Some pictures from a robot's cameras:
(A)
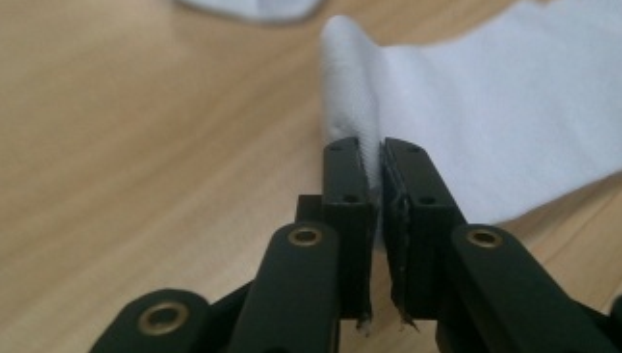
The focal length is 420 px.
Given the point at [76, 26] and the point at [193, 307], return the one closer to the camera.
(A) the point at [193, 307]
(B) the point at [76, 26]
A
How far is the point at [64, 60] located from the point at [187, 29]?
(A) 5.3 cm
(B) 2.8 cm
A
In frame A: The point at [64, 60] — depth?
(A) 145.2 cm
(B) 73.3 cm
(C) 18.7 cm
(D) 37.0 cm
C
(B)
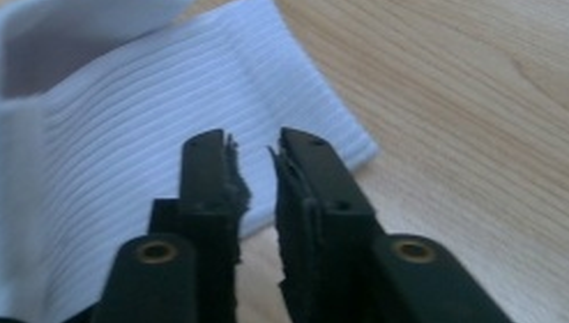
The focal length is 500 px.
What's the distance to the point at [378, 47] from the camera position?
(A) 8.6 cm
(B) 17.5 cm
B
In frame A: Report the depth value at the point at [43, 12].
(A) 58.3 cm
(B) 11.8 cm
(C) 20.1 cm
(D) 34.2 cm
C
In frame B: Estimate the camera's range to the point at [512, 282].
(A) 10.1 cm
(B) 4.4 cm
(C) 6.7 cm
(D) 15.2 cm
D
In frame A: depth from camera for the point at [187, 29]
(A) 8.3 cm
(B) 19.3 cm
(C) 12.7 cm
B
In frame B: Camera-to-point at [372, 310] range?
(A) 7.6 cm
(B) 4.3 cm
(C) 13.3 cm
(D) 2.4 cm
A
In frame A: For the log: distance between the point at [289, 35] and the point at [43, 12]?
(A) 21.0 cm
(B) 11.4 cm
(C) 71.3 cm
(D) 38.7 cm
B
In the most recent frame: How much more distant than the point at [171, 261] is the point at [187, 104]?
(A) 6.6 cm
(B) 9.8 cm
B
